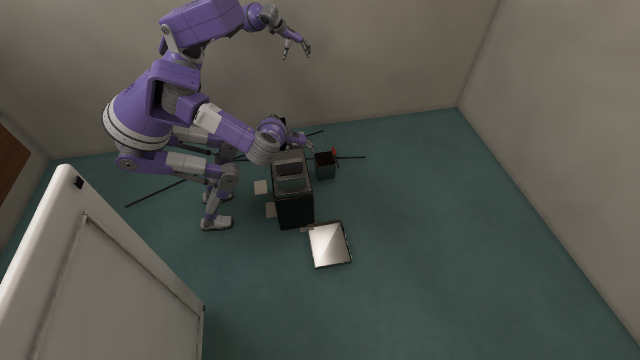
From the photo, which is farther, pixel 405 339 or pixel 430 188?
pixel 430 188

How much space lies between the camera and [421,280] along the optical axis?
5.038ft

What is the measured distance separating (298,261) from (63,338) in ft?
3.619

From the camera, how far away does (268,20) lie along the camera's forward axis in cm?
128.6

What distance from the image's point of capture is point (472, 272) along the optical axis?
1560 mm

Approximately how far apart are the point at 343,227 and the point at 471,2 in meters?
1.523

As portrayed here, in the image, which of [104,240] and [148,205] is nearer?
[104,240]

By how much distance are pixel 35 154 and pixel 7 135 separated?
747 mm

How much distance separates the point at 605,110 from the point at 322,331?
5.237ft

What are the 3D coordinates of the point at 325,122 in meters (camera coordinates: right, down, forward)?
(0.041, -0.433, 2.290)

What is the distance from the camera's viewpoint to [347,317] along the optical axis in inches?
56.19

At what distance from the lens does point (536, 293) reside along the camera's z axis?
58.66 inches

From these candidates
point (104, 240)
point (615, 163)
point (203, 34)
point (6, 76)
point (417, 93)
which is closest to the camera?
point (104, 240)

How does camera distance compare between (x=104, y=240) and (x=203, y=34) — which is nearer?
(x=104, y=240)

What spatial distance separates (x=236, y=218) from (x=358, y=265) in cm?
74.9

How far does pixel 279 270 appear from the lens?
62.02 inches

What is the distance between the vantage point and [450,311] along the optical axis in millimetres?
1440

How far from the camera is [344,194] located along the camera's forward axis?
188.1cm

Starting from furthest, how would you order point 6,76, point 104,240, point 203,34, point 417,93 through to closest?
point 417,93, point 6,76, point 203,34, point 104,240

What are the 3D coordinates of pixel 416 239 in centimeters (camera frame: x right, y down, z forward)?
(53.4, 32.9, 168.1)

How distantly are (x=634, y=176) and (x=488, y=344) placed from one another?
936 millimetres

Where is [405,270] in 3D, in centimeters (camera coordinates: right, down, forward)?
(44.2, 46.7, 157.0)

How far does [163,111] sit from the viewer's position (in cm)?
101.8
